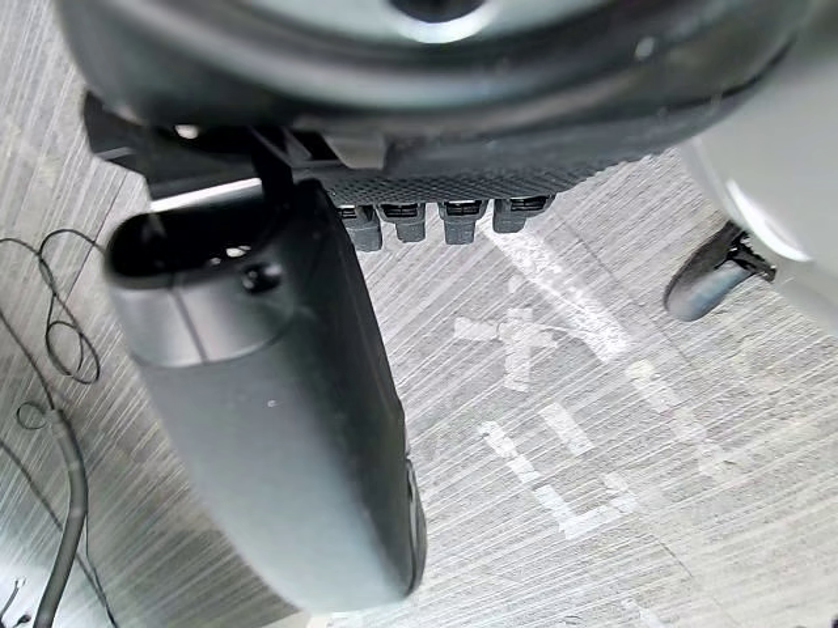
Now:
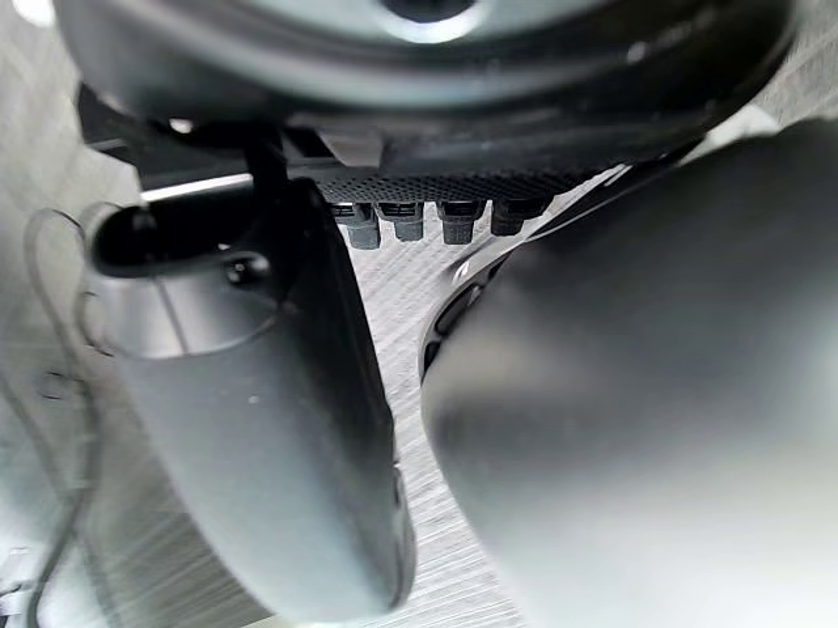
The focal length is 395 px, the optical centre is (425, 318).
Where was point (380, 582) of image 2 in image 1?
on the gripper
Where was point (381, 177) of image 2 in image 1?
on the gripper
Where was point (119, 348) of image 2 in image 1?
on the gripper
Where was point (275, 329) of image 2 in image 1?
on the gripper
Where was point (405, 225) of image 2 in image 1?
on the gripper
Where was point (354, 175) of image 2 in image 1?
on the gripper
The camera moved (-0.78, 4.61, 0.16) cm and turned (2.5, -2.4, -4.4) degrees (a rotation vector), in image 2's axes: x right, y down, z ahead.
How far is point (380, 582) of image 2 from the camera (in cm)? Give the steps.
In image 1: it moves with the camera, so can't triangulate
Estimated depth ≈ 6.4 cm
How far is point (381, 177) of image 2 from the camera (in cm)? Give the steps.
In image 1: it moves with the camera, so can't triangulate
Estimated depth ≈ 7.2 cm
